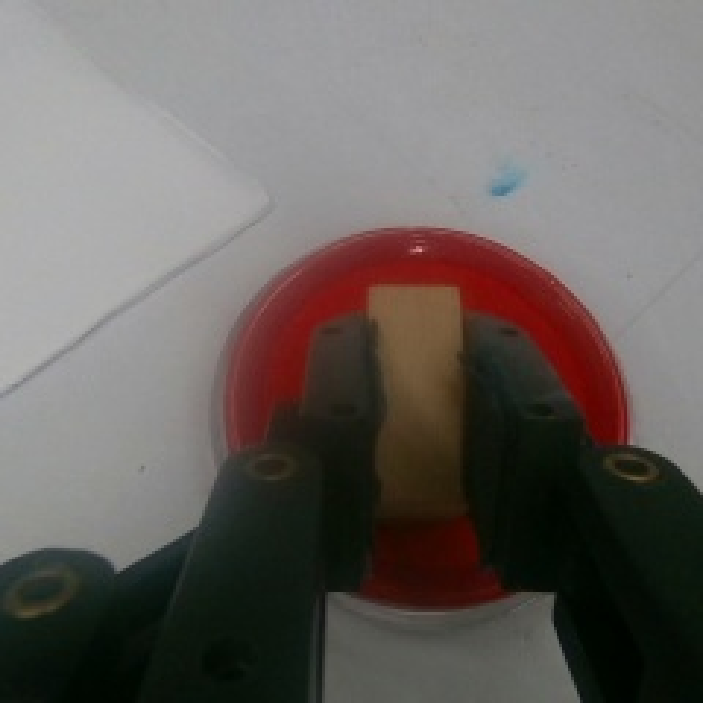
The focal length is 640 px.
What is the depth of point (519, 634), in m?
0.115
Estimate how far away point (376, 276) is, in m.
0.134
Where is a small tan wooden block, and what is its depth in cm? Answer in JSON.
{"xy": [411, 311], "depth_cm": 10.2}
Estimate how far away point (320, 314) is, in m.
0.130
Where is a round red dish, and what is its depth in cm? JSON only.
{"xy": [429, 578], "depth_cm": 10.5}
